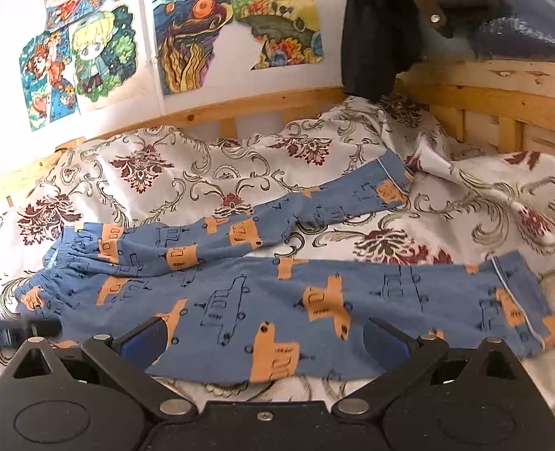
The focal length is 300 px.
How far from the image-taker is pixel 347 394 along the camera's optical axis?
202mm

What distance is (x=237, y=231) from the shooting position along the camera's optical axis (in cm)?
42.8

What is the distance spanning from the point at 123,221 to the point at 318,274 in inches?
16.05

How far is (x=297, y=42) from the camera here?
0.834 meters

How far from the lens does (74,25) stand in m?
0.695

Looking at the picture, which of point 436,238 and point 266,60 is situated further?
point 266,60

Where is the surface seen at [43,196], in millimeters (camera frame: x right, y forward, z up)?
(-494, 503, 72)

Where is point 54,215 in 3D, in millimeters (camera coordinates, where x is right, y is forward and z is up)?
(-418, 461, 27)

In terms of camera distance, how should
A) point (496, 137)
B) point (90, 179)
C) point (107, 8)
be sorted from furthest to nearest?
point (107, 8) > point (90, 179) > point (496, 137)

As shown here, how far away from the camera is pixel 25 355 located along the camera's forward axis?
56mm

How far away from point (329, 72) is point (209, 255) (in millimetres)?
771

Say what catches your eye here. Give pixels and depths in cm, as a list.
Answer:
- pants [262,300]: 30.3 cm
- waistband [55,267]: 38.1 cm
- wooden bed rail [505,101]: 42.3 cm
- dark jacket [379,32]: 54.7 cm

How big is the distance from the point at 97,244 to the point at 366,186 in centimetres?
46.5

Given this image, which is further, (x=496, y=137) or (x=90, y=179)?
(x=90, y=179)

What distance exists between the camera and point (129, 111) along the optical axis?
2.794 ft

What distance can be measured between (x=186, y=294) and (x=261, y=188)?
0.307 m

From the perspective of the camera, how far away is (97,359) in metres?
0.064

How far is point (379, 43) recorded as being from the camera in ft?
1.827
